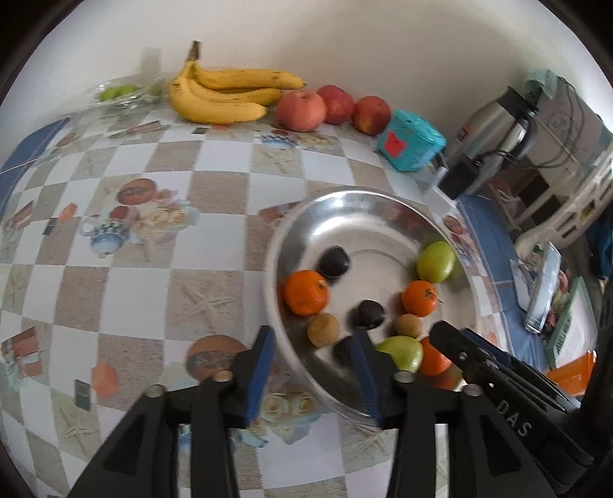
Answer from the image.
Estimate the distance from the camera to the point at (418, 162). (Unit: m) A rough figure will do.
It's 0.33 meters away.

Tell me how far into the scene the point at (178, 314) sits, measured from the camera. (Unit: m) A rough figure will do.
0.16 meters.

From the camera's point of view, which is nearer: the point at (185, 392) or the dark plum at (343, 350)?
The point at (185, 392) is the nearer one.

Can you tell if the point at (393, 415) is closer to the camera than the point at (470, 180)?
Yes

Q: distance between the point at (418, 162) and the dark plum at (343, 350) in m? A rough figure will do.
About 0.32 meters, straight-line.

